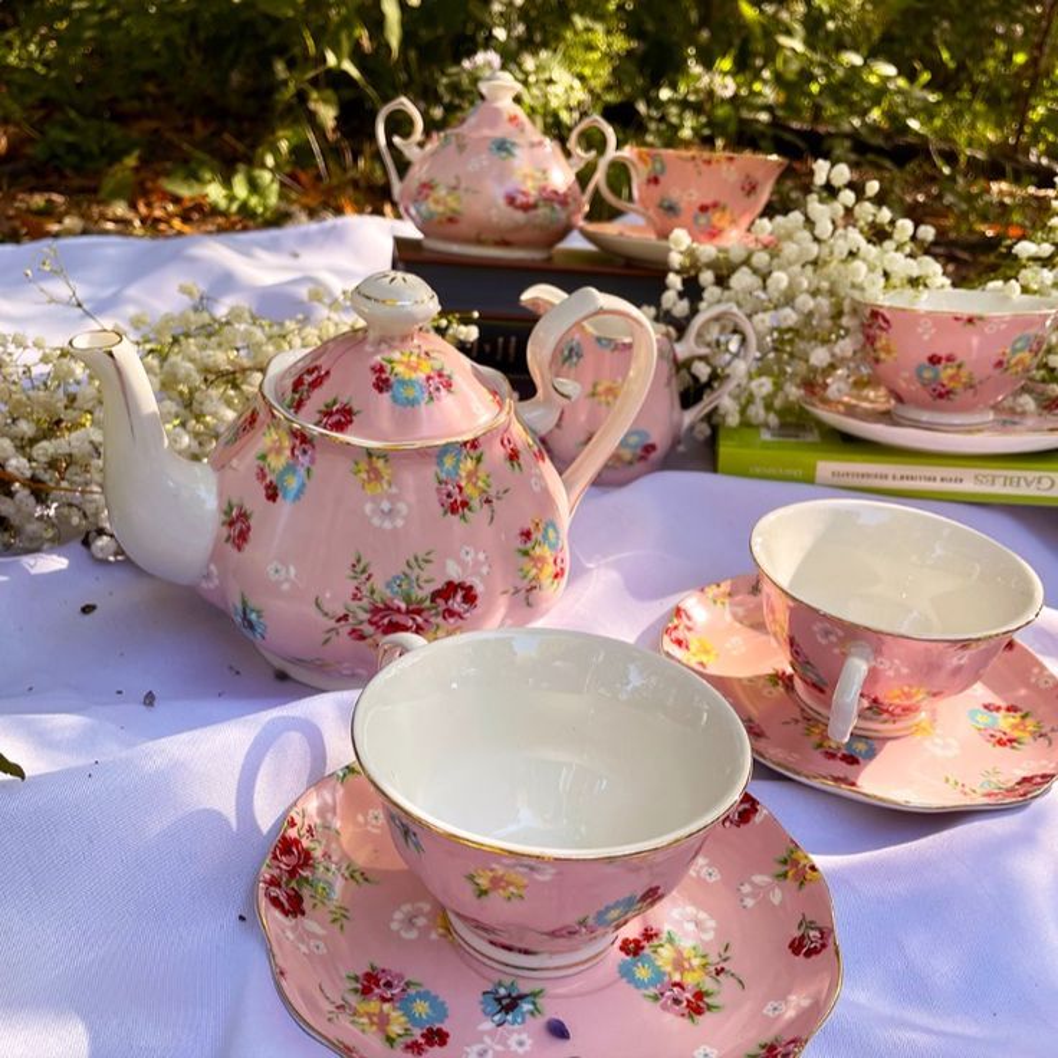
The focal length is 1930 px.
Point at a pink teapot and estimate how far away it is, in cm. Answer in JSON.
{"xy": [364, 483], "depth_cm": 63.4}
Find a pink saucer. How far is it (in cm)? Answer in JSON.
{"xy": [615, 1006], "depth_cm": 52.5}
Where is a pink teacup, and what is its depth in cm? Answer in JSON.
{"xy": [545, 784], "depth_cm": 58.1}
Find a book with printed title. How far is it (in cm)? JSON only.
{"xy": [883, 465], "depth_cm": 83.7}
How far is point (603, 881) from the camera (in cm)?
49.9
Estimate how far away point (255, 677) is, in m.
0.69
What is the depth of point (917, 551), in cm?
69.5
